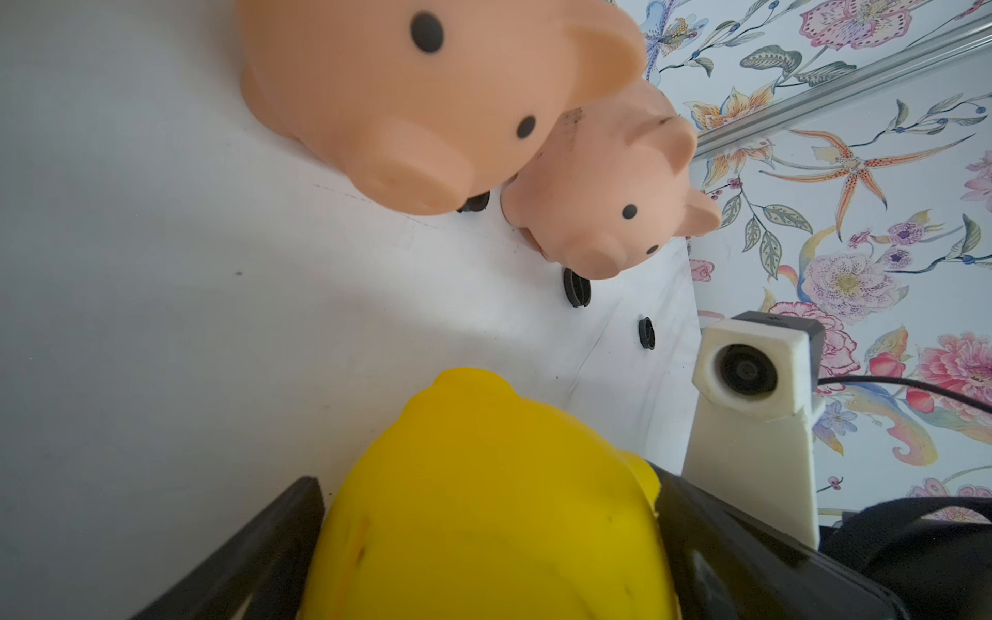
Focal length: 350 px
**The pig at (601, 199) is the target. How far do I shift sideways and vertically to align? I need it in mm. Tell me briefly.**
56 mm right and 52 mm up in the tool frame.

**What's the forward offset of the pig at (601, 199) from the fingertips along the tool axis? I need it in mm. Tell me briefly.**
Close to 119 mm.

